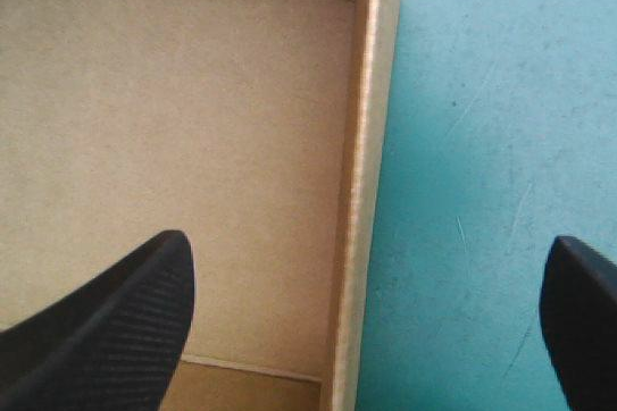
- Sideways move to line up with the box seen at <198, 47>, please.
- left: 7.6 centimeters
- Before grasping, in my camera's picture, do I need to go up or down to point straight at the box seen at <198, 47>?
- up
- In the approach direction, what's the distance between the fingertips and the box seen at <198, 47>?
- about 14.9 centimeters
